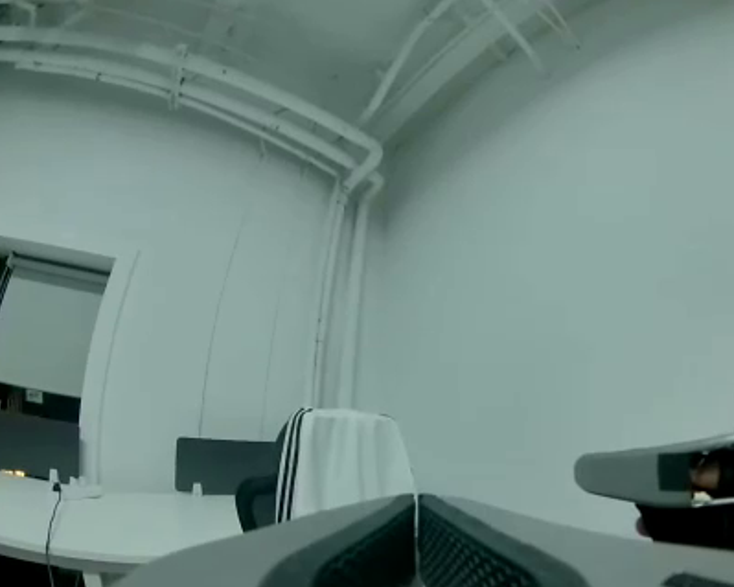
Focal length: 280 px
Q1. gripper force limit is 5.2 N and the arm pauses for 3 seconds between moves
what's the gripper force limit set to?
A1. the gripper force limit is 5.2 N.

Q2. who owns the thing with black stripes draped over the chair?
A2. can't tell from the photo

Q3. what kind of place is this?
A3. an office-like room with white walls

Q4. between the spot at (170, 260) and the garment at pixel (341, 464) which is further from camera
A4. The spot at (170, 260).

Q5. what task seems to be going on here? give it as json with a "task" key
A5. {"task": "unclear, the gripper isn't visibly handling anything"}

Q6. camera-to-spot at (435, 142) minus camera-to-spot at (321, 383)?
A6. Roughly 0.53m.

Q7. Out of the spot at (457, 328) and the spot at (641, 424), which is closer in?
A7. The spot at (641, 424).

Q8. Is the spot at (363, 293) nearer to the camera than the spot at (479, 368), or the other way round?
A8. The spot at (479, 368).

